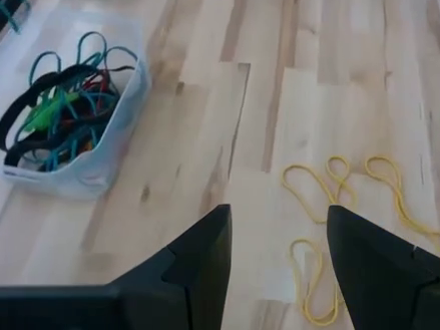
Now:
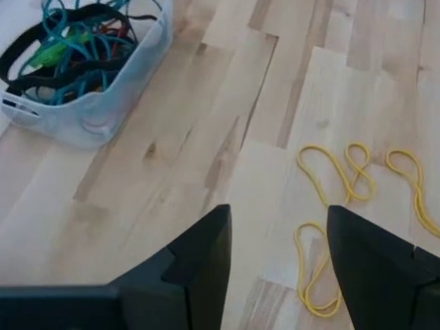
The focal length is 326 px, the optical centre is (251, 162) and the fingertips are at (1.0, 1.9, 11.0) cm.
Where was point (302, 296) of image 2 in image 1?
[302, 308]
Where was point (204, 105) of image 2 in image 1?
[189, 142]
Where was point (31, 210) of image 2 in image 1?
[43, 265]
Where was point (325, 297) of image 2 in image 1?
[323, 307]
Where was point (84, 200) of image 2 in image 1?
[90, 248]
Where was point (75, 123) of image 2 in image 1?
[73, 180]
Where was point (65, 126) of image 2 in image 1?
[64, 184]
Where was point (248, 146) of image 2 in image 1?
[234, 175]
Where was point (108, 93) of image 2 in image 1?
[99, 147]
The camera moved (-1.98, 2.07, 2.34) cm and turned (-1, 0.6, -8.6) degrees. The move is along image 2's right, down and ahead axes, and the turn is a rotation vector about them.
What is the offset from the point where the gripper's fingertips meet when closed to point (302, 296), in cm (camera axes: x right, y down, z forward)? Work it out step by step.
Same point in image 1: (302, 308)
Lens distortion: small
Corrected for the turn = (302, 308) rotated by (1, -0.6, 8.6) degrees = (276, 307)
Parallax in x = 276 - 302 = -26 px
Pixels from centre = 276 - 251 = 25 px
Depth = (focal length · move right - pixels from centre · move ahead) / parallax = (326 · (-1.98) - 25 · 2.34) / (-26) = (-645.48 - 58.5) / (-26) = -703.98 / (-26) = 27.1 cm
Right of the camera = (x - centre x) · depth / focal length = (302 - 251) · 27.1 / 326 = 4.2 cm
Down from the camera = (y - centre y) · depth / focal length = (296 - 162) · 27.1 / 326 = 11.1 cm
From the fingertips = (right, down, depth) - fingertips = (4.2, 11.1, 27.1) - (1.0, 1.9, 11.0) = (3.2, 9.2, 16.1) cm
Is that point where the fingertips would close? no
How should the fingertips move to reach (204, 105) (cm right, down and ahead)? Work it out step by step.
Same point in image 1: (189, 142)
Lens distortion: small
Corrected for the turn = (189, 142) rotated by (1, -0.6, 8.6) degrees = (190, 127)
Parallax in y = 127 - 105 = 22 px
Pixels from centre = 127 - 162 = -35 px
Depth = (focal length · move down - pixels from centre · move ahead) / parallax = (326 · 2.07 - (-35) · 2.34) / 22 = (674.82 - (-81.9)) / 22 = 756.72 / 22 = 34.4 cm
Right of the camera = (x - centre x) · depth / focal length = (204 - 251) · 34.4 / 326 = -5.0 cm
Down from the camera = (y - centre y) · depth / focal length = (105 - 162) · 34.4 / 326 = -6.0 cm
From the fingertips = (right, down, depth) - fingertips = (-5.0, -6.0, 34.4) - (1.0, 1.9, 11.0) = (-6.0, -7.9, 23.4) cm
Is that point where the fingertips would close? no
